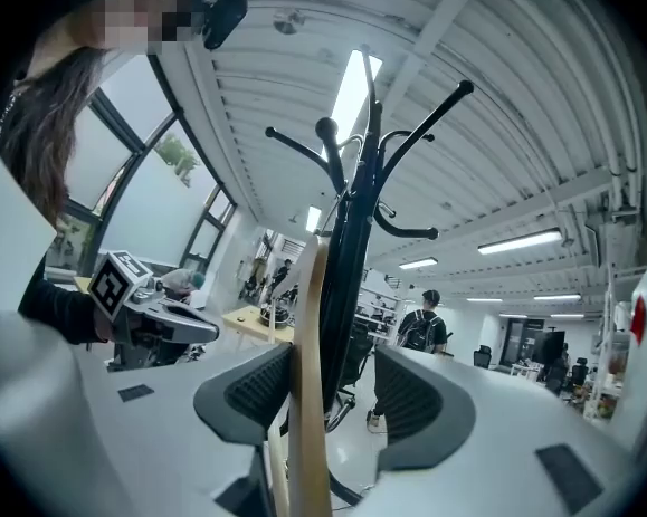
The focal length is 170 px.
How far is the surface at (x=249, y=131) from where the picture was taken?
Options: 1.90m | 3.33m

1.90m

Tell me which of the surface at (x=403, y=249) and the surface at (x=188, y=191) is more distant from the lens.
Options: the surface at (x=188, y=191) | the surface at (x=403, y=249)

the surface at (x=403, y=249)

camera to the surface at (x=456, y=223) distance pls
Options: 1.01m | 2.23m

2.23m

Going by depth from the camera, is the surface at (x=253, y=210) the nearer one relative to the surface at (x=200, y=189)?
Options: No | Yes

No

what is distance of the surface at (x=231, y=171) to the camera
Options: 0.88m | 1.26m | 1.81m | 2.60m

2.60m

